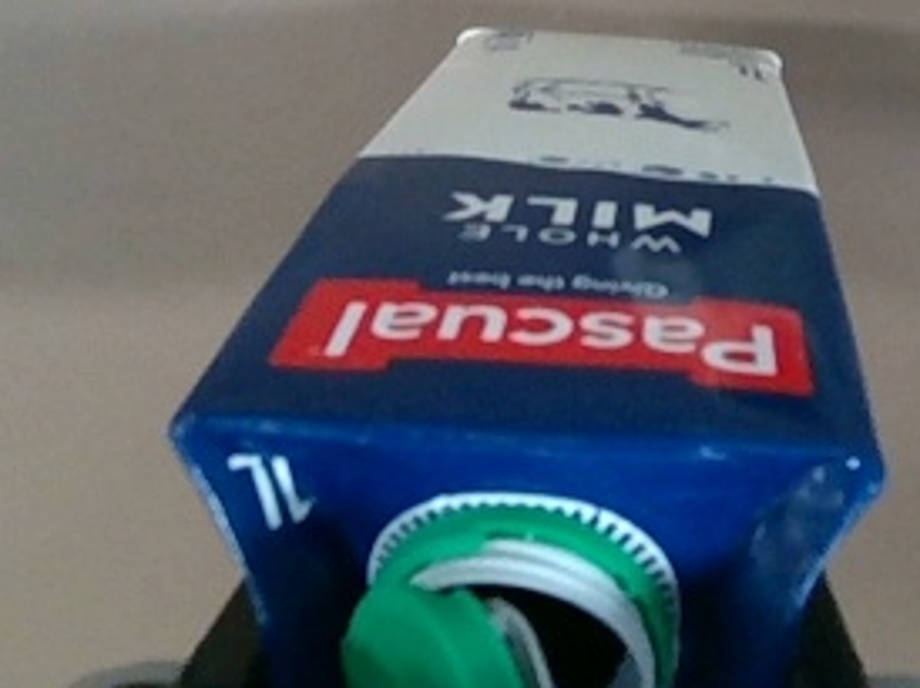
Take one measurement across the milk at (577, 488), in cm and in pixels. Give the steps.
Actual size ≈ 6.4 cm
Endpoints: (207, 495), (879, 483)
Size in pixels = √((879 − 207)² + (495 − 483)²) = 672 px
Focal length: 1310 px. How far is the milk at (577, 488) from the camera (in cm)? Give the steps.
Distance from the camera = focal length × actual size / size in pixels = 1310 × 6.4 / 672 = 12.5 cm
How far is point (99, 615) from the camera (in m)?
0.466
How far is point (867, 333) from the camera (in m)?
0.439
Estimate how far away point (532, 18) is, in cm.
39.7
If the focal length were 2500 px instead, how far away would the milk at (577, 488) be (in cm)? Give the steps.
Distance from the camera = focal length × actual size / size in pixels = 2500 × 6.4 / 672 = 23.8 cm
